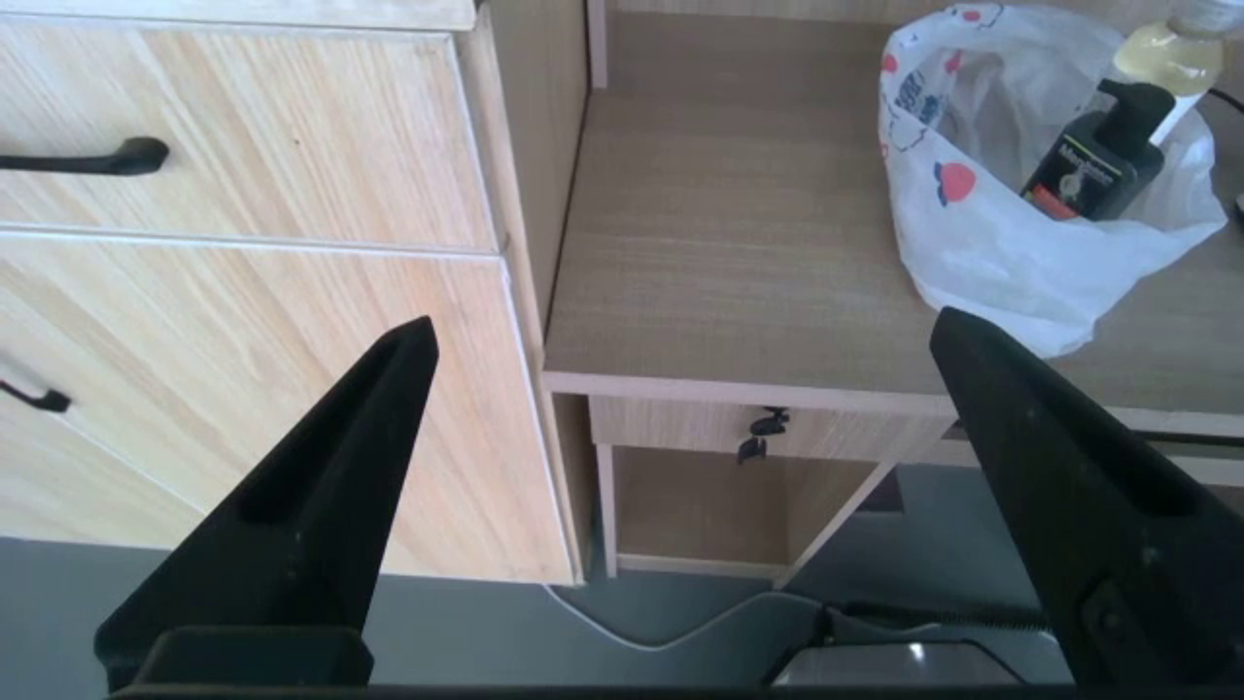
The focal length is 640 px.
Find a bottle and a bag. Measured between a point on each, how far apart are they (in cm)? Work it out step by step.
Bottle: at (1103, 162), depth ≈ 44.2 cm
Bag: at (996, 69), depth ≈ 60.4 cm
Offset across the image ≈ 14.2 cm
Depth offset = 60.4 - 44.2 = 16.2 cm
Distance = √(offset across the image² + depth offset²) = √(14.2² + 16.2²) = 21.5 cm
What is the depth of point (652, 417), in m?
0.51
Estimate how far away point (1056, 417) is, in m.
0.10
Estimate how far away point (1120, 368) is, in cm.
45.9
